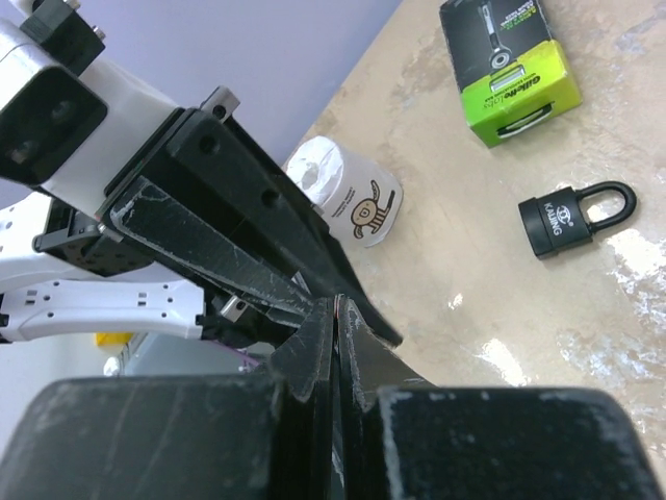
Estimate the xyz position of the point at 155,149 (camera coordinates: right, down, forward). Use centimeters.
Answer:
(-7.3, -4.2, 16.1)

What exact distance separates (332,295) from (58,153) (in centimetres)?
11.6

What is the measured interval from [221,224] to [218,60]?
0.521m

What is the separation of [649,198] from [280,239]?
1.095 feet

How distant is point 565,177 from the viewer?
0.391m

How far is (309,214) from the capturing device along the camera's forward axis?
0.214 meters

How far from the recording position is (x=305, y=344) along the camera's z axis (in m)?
0.096

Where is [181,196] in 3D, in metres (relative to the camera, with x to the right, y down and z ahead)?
(-0.065, -0.024, 0.165)

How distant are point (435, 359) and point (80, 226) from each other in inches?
13.64

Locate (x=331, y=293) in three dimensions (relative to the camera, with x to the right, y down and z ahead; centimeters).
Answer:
(-0.4, 1.5, 17.1)

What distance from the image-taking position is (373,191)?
1.571 feet

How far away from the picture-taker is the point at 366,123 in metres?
0.604

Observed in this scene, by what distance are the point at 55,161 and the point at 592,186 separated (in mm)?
391

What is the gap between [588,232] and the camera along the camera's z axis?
0.346 metres

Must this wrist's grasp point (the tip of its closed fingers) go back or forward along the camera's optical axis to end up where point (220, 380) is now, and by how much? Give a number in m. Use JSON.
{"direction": "back", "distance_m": 0.115}

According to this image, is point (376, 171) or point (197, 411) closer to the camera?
point (197, 411)

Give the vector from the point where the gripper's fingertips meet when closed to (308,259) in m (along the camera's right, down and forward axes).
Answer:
(-0.012, -0.016, 0.022)

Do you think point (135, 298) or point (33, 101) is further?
point (135, 298)

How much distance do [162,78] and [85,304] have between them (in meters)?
0.341

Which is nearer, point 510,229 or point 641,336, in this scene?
point 641,336

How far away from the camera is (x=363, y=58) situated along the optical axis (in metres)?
0.647

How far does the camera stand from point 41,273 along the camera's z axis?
30.9 centimetres

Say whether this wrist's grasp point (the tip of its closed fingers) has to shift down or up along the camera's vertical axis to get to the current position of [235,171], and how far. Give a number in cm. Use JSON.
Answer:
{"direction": "up", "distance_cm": 5.2}

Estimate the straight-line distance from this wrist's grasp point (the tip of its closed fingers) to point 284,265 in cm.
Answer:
3.5

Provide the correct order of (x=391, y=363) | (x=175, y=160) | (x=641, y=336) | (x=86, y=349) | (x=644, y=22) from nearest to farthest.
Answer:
(x=391, y=363), (x=175, y=160), (x=641, y=336), (x=644, y=22), (x=86, y=349)

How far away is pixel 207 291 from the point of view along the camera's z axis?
1.597 feet

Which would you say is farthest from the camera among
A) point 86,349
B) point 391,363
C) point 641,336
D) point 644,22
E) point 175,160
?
point 86,349
